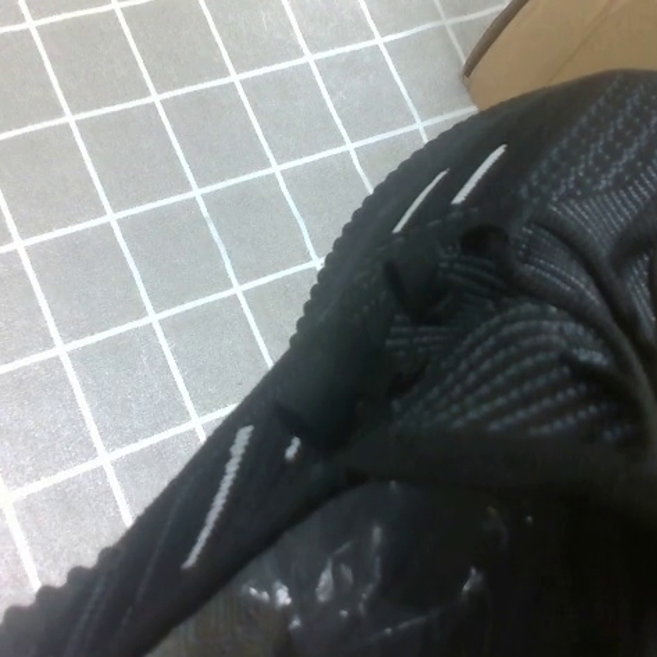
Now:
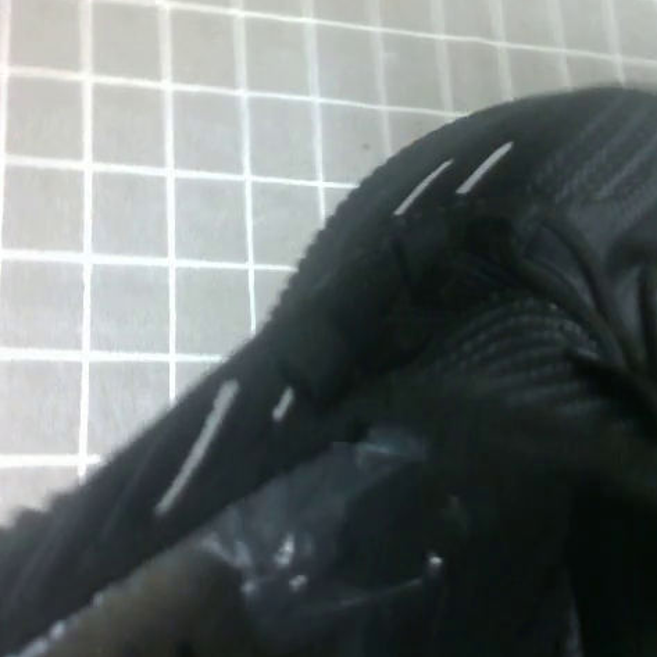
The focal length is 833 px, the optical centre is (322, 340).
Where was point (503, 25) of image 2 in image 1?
out of view
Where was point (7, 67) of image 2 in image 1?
[30, 26]
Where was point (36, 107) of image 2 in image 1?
[77, 58]
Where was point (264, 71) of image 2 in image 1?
out of view
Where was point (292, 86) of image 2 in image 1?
out of view
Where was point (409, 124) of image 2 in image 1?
out of view
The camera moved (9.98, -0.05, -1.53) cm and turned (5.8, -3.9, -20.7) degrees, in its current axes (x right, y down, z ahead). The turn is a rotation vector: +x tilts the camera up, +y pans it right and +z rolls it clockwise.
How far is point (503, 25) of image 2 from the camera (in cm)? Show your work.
In image 1: out of view, so can't triangulate
Depth ≈ 50.5 cm
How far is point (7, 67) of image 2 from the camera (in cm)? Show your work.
In image 1: (30, 26)
Lens distortion: small
Without the rotation = (30, 26) rotated by (-5.8, 3.9, 20.7) degrees = (208, 54)
Shift in x = 208 - 7 = 201 px
Pixels from centre = 208 - 322 = -114 px
Depth = (focal length * move right - pixels from centre * move ahead) / shift = (833 * 9.98 - (-114) * (-1.53)) / 201 = (8313.34 - 174.42) / 201 = 8138.92 / 201 = 40.5 cm
